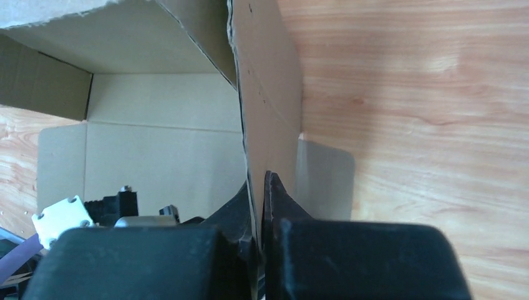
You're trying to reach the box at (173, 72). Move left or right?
left
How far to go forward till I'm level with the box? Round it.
17 cm
